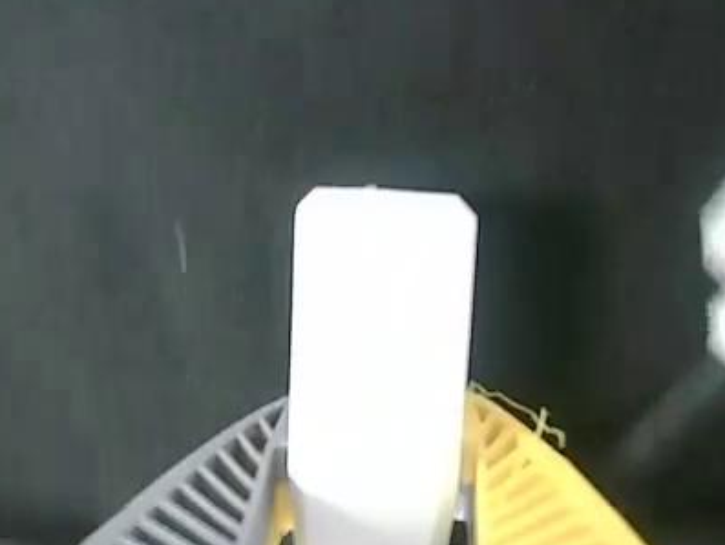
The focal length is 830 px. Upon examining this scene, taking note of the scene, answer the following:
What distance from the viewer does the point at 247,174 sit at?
119mm

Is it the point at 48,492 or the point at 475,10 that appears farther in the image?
the point at 48,492

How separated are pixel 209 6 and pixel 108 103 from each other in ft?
0.066

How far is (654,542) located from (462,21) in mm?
81

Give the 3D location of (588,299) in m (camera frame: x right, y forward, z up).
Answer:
(0.032, 0.117, -0.004)

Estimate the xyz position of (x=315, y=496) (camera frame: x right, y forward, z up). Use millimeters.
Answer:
(-6, 109, -29)

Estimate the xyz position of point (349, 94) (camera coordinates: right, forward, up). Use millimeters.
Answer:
(-2, 114, 24)

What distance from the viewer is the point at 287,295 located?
12.3 centimetres

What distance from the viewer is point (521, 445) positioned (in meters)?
0.110

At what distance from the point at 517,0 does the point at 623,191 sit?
0.029m

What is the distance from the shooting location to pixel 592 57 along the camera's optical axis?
0.110 meters

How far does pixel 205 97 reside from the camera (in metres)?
0.117

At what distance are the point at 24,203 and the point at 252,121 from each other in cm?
3.7

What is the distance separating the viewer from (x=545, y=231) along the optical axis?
4.54 inches

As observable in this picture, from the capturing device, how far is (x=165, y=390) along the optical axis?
0.420ft

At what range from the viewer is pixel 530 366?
12.0 centimetres

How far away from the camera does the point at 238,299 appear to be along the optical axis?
123mm

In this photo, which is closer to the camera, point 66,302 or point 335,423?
point 335,423

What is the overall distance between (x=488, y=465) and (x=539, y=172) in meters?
0.040

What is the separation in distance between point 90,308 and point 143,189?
0.021 meters
